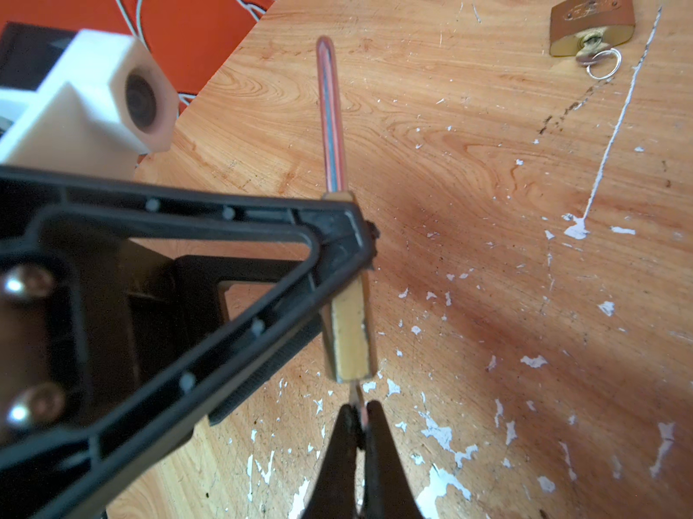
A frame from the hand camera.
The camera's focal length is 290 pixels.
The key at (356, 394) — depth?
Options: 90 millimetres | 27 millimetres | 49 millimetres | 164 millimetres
90 millimetres
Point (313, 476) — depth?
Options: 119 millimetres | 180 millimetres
180 millimetres
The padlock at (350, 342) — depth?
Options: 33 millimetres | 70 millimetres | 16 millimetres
70 millimetres
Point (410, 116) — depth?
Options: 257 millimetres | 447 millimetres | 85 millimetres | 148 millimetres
257 millimetres
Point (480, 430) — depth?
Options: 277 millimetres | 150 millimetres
150 millimetres
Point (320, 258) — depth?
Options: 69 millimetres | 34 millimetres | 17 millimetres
69 millimetres
